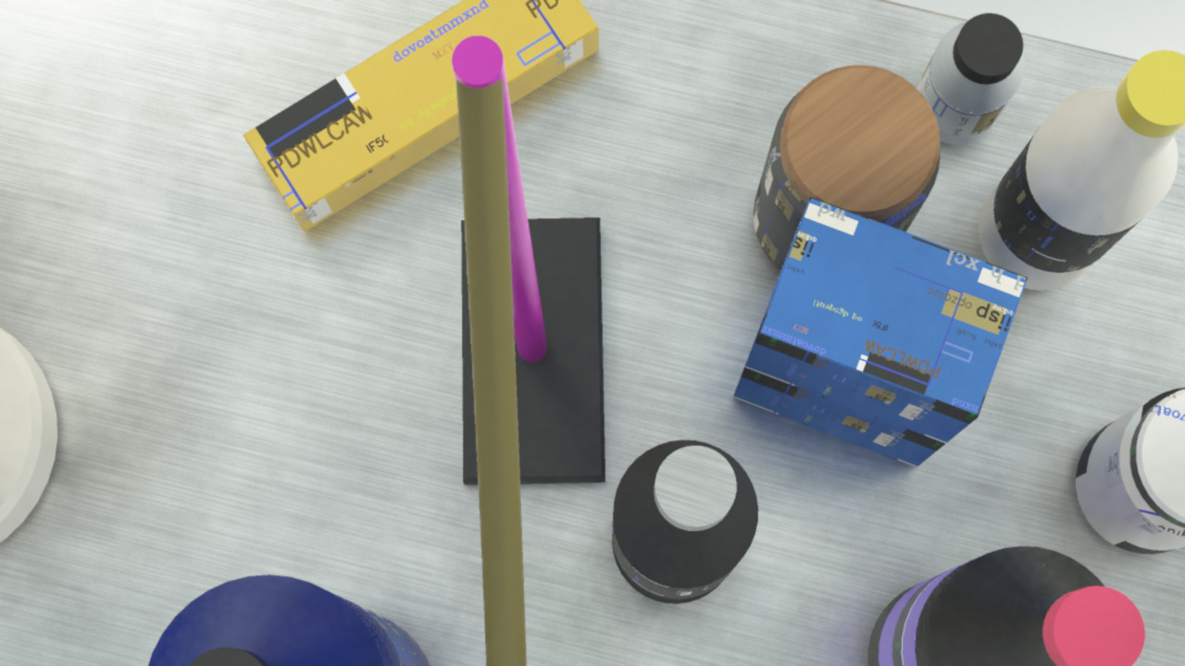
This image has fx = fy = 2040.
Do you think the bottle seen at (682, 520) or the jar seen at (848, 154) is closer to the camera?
The bottle, it seems.
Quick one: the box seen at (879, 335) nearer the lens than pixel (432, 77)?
yes
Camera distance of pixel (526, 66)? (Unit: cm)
Looks like 98.7 centimetres.
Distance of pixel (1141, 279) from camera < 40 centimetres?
no
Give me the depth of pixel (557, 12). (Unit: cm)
That's 99.2 centimetres.
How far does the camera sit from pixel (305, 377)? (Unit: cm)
Looks like 99.4 centimetres.
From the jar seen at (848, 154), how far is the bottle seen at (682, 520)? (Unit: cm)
roughly 20.4 centimetres
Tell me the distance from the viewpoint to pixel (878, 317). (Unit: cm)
The camera is 82.9 centimetres from pixel (878, 317).
